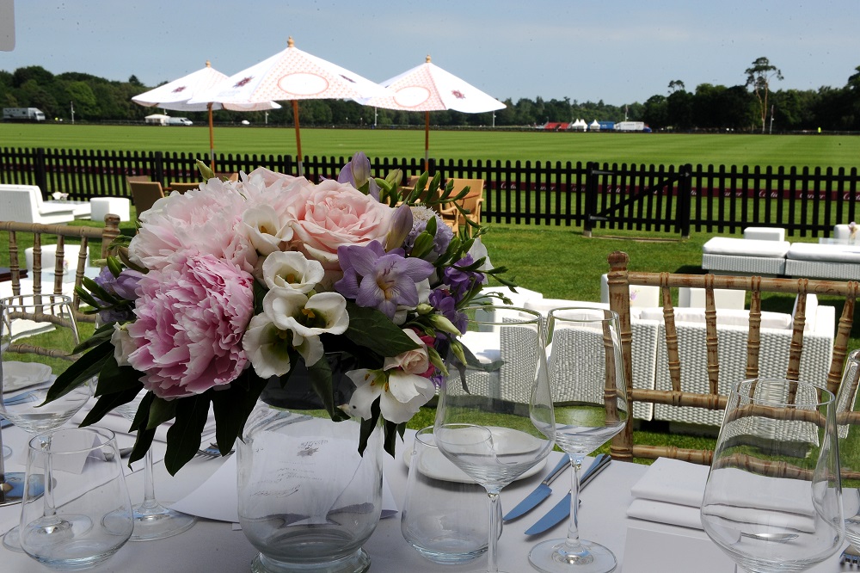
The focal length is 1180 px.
To fit around the glass vase at x=307, y=489, the fingers should spread 11.1 centimetres.
Along its longest axis, the stemmed wine glass at x=583, y=419 measures 20.9 centimetres.
The photo places the stemmed wine glass at x=583, y=419 at a depth of 92.9 centimetres.
Comparing the wine glass at x=776, y=477 with the empty drinking glass at x=74, y=500, the object at greater depth is the empty drinking glass.
